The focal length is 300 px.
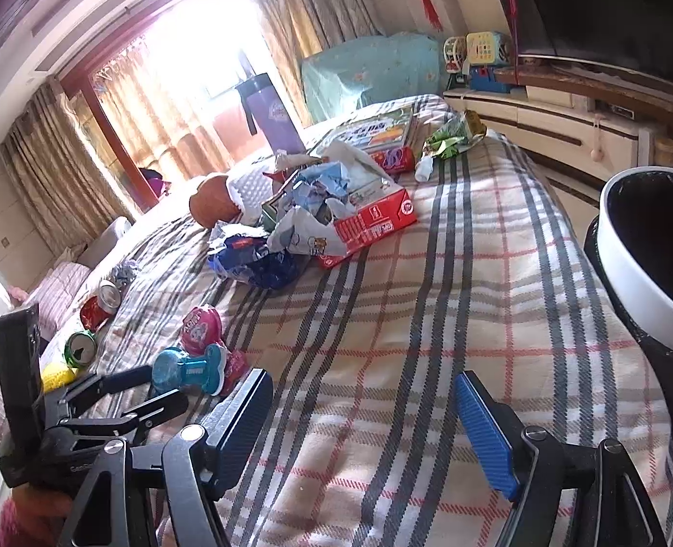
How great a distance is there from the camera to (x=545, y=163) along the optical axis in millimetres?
996

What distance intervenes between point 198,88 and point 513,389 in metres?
3.969

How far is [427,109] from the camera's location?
473mm

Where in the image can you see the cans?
[93, 320]

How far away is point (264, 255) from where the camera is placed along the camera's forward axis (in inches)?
8.62

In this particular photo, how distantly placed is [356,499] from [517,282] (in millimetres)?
145

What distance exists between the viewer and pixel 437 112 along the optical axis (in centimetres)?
43.4

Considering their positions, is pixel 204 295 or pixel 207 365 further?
pixel 204 295

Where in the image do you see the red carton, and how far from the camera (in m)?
(373, 224), 0.223 m

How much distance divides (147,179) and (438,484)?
138.28 inches

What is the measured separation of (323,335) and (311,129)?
2.047 ft

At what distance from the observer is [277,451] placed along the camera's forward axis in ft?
0.453

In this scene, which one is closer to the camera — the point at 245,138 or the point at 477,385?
the point at 477,385

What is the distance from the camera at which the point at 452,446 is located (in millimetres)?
107

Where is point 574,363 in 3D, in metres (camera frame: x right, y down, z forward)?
(0.110, 0.040, 0.100)

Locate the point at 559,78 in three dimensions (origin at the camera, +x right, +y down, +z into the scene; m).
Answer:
(0.803, -0.762, 0.690)

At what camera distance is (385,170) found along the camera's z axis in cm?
31.3

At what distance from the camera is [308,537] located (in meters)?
0.095

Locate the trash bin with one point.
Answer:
(667, 262)

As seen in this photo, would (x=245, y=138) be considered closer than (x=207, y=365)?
No
